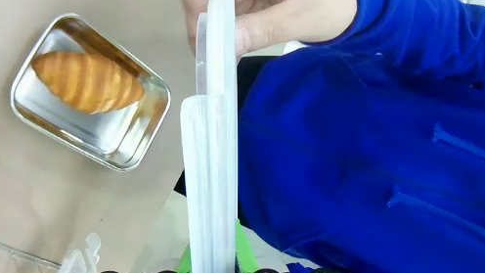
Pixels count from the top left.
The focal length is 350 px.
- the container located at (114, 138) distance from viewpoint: 46.7 centimetres
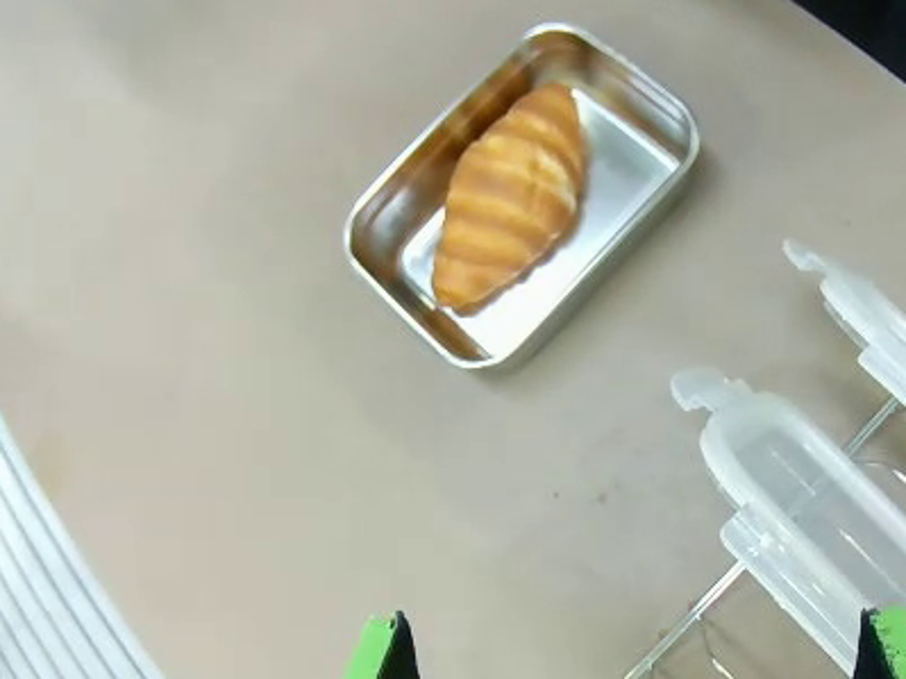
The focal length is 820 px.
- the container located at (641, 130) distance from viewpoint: 47.2 centimetres
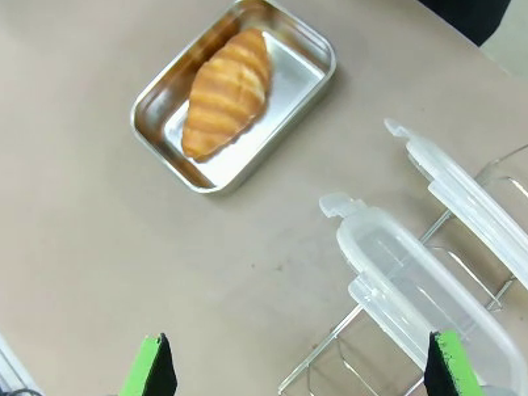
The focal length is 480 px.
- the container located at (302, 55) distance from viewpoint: 47.2 centimetres
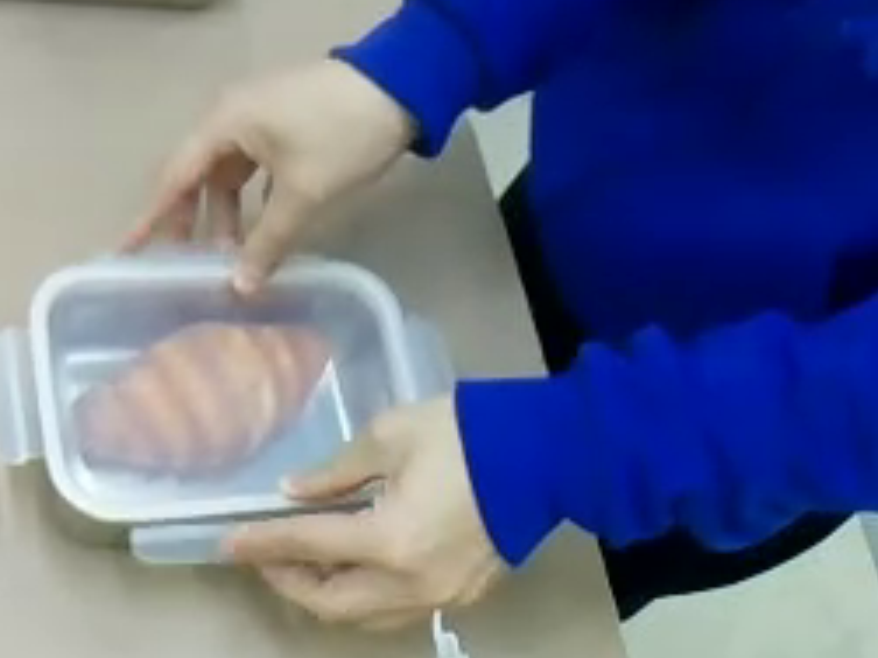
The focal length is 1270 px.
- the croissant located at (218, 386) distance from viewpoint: 61.4 centimetres
